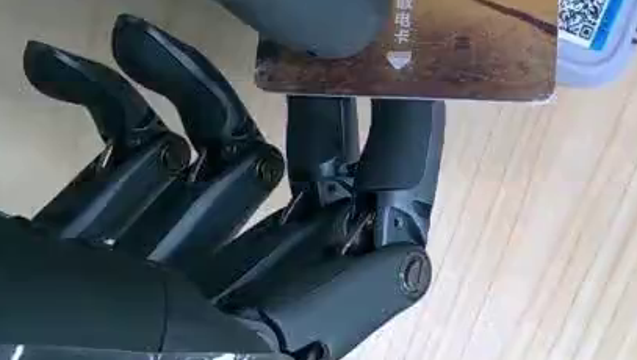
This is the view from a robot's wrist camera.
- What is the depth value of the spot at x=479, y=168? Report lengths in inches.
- The spot at x=479, y=168 sits about 7.8 inches away.
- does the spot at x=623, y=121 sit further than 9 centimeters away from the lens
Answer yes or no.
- yes
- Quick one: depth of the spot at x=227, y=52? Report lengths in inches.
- Approximately 7.3 inches.
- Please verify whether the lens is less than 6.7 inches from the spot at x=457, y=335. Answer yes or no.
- no
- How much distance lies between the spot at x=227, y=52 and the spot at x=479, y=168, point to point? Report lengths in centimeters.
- About 8.0 centimeters, straight-line.
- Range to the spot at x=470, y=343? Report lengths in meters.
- Around 0.220 meters.
